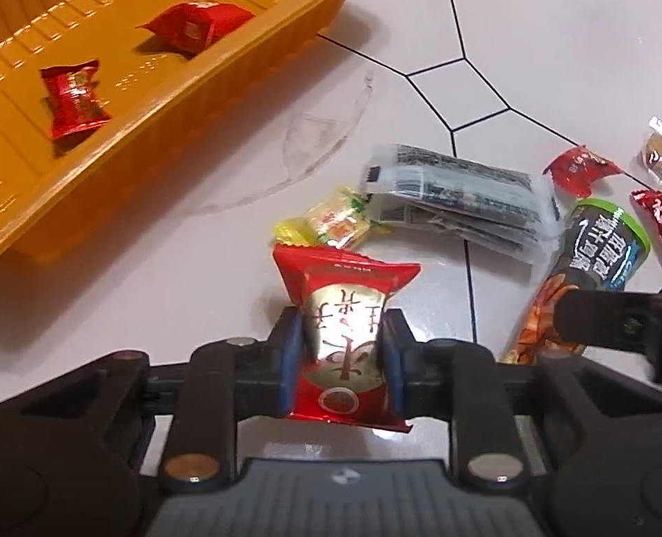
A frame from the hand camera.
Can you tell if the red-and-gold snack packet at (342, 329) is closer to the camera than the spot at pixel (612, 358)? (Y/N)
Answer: Y
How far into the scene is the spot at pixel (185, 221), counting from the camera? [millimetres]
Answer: ~228 mm
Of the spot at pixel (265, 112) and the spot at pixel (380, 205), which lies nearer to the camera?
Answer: the spot at pixel (380, 205)
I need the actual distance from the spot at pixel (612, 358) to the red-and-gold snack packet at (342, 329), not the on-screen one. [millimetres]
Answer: ~144 mm
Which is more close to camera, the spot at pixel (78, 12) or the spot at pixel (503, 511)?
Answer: the spot at pixel (503, 511)
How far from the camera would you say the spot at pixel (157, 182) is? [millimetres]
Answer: ~235 mm
